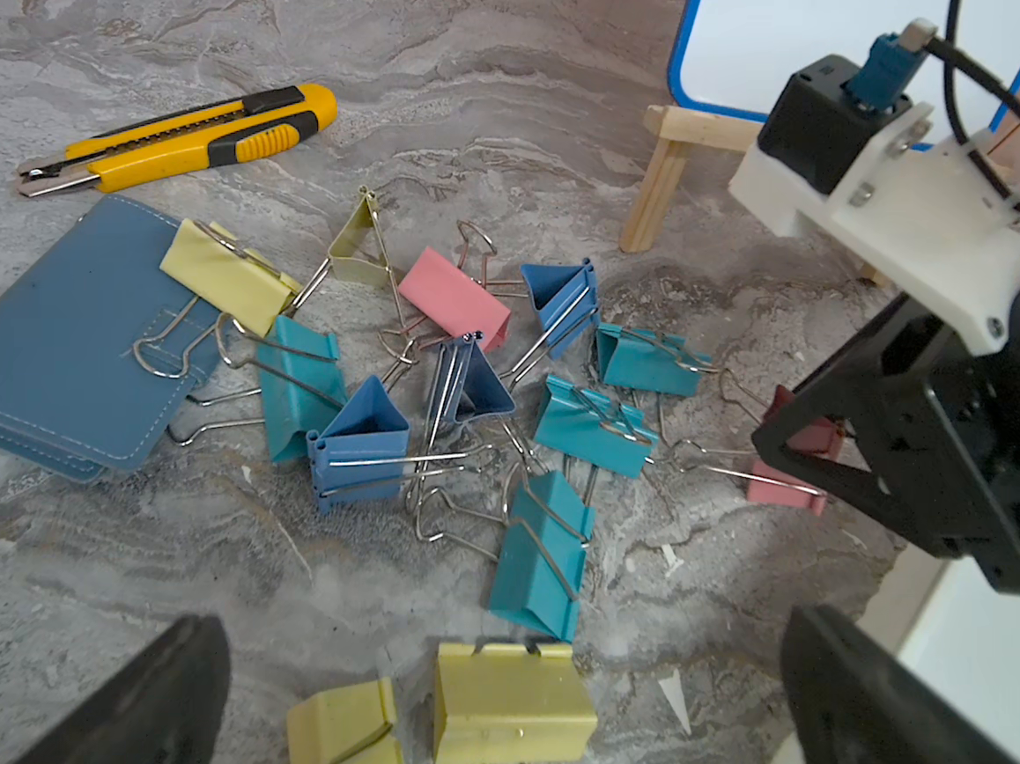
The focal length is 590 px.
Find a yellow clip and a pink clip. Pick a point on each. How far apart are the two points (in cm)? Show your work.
Yellow clip: at (512, 714), depth ≈ 19.0 cm
Pink clip: at (441, 289), depth ≈ 27.4 cm
Difference across the image ≈ 13.2 cm
Depth difference = 27.4 - 19.0 = 8.4 cm
Distance = √(difference across the image² + depth difference²) = √(13.2² + 8.4²) = 15.6 cm
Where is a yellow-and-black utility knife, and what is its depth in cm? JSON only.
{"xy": [230, 131], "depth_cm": 30.4}
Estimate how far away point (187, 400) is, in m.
0.24
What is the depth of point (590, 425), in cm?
26.2
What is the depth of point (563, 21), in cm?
48.9
